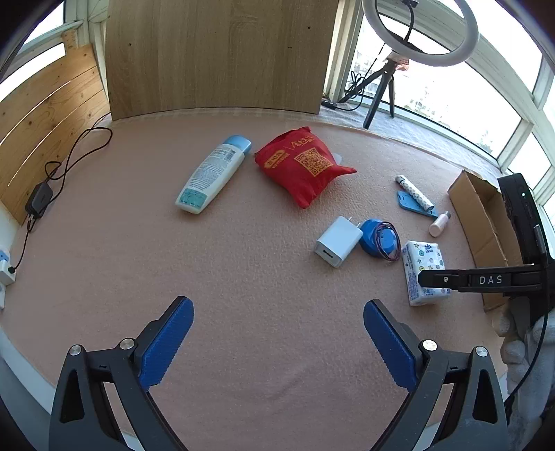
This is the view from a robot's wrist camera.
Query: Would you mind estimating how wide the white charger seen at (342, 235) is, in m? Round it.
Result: 0.03 m.
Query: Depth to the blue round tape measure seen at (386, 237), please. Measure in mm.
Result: 237 mm.
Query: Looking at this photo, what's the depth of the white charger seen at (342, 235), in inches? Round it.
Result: 9 in.
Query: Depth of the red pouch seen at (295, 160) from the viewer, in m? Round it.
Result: 0.25 m.
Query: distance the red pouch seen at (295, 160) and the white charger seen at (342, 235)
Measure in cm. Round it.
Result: 11 cm.
